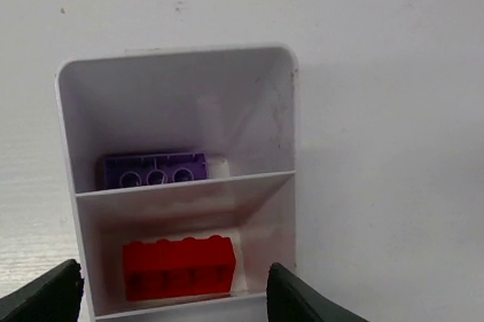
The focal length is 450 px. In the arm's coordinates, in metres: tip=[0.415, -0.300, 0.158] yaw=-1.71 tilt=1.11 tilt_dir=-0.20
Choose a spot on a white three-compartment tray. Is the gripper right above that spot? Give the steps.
White three-compartment tray: pixel (220, 103)
Where the gripper would land: (157, 289)
Offset right in the picture ~ 0.026 m
Offset up in the picture ~ 0.086 m
Picture right, in the arm's axes = (cos(yaw), sin(yaw)) = (cos(-1.71), sin(-1.71)) = (-0.139, -0.990)
Picture up, in the arm's axes = (-sin(yaw), cos(yaw)) = (0.990, -0.139)
Move = offset right * picture right + offset up * picture up = 0.026 * (-0.139, -0.990) + 0.086 * (0.990, -0.139) = (0.082, -0.038) m
New position = tip + move = (0.415, -0.300) + (0.082, -0.038) = (0.497, -0.338) m
Length of the move = sqrt(0.082**2 + (-0.038)**2) = 0.090 m
Lined up (within 0.02 m)? 0.090 >= 0.02, so no
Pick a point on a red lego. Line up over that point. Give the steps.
Red lego: pixel (162, 269)
Where the gripper would land: (157, 289)
Offset right in the picture ~ 0.002 m
Offset up in the picture ~ 0.009 m
Picture right, in the arm's axes = (cos(yaw), sin(yaw)) = (cos(-1.71), sin(-1.71)) = (-0.139, -0.990)
Picture up, in the arm's axes = (-sin(yaw), cos(yaw)) = (0.990, -0.139)
Move = offset right * picture right + offset up * picture up = 0.002 * (-0.139, -0.990) + 0.009 * (0.990, -0.139) = (0.009, -0.003) m
New position = tip + move = (0.415, -0.300) + (0.009, -0.003) = (0.424, -0.303) m
Length of the move = sqrt(0.009**2 + (-0.003)**2) = 0.009 m
Lined up already (within 0.02 m)? 0.009 < 0.02, so yes
